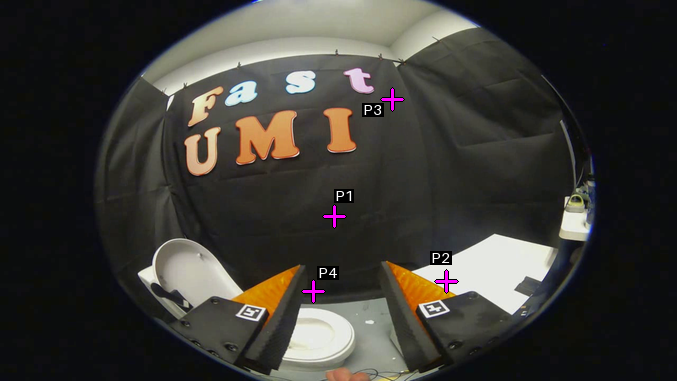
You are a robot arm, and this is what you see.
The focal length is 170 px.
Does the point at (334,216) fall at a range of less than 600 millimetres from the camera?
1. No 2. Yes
1.
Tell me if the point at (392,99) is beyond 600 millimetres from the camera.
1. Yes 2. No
1.
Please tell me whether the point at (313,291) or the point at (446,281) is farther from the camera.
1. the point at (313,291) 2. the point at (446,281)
1.
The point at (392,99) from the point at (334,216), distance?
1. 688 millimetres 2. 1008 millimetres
2.
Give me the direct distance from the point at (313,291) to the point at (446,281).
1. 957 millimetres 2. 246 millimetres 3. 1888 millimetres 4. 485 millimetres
1.
